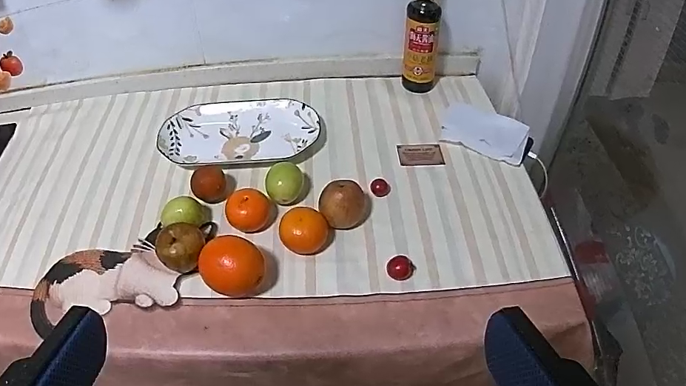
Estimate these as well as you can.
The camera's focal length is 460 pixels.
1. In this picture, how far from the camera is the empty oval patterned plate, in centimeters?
77.1 cm.
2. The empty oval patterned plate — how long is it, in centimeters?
28.5 cm.
